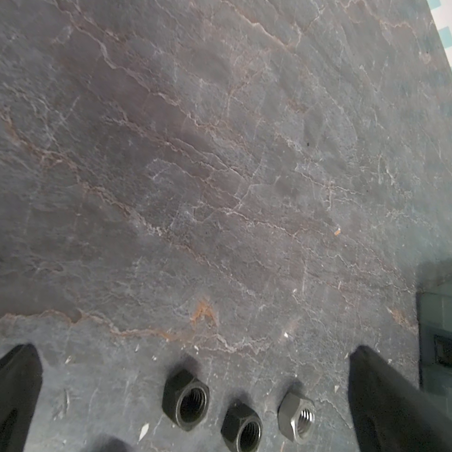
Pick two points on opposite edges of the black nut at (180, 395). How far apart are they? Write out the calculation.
Real size ≈ 2.5 cm
Endpoints: (165, 384), (205, 415)
Size in pixels = √((205 - 165)² + (415 - 384)²) = 51 px
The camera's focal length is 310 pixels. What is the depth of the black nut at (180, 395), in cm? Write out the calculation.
Distance from the camera = focal length × real size / size in pixels = 310 × 2.5 / 51 = 15.2 cm
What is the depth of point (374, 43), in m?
0.304
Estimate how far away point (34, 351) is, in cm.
12.0
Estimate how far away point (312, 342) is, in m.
0.227
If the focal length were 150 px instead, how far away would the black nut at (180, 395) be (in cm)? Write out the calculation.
Distance from the camera = focal length × real size / size in pixels = 150 × 2.5 / 51 = 7.4 cm
